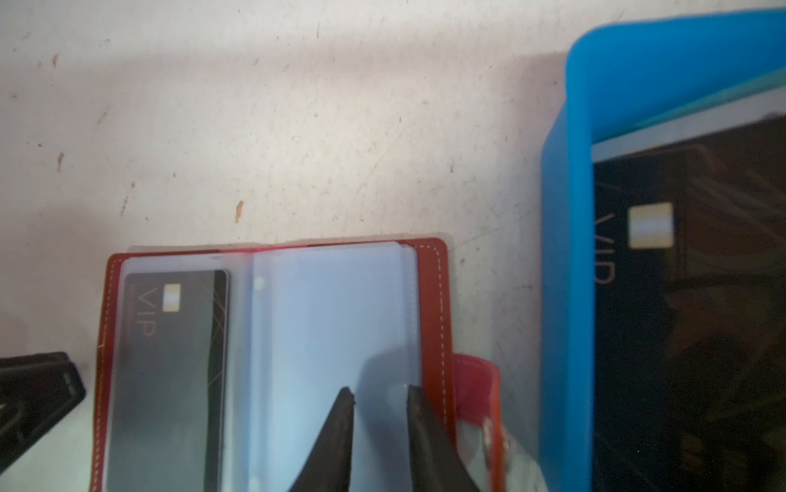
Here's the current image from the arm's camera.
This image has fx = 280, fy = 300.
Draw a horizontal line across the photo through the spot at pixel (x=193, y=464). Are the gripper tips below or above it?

above

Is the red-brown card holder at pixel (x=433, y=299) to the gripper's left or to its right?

right

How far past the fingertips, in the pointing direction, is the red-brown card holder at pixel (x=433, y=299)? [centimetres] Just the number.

2.4

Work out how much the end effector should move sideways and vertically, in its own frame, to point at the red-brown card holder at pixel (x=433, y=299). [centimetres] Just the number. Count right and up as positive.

2.3, 2.3

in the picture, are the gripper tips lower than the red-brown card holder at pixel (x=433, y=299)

yes

